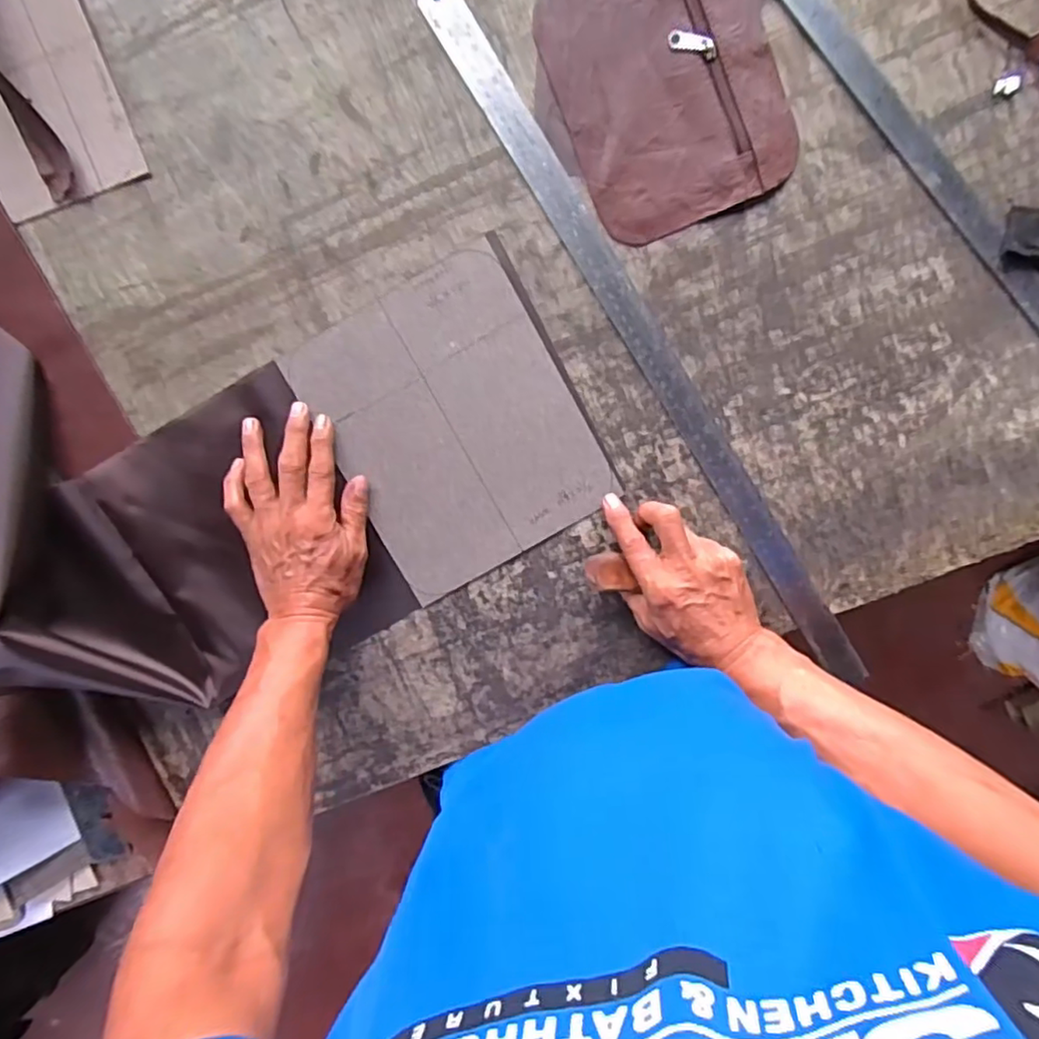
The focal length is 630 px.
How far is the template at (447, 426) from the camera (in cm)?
50.0
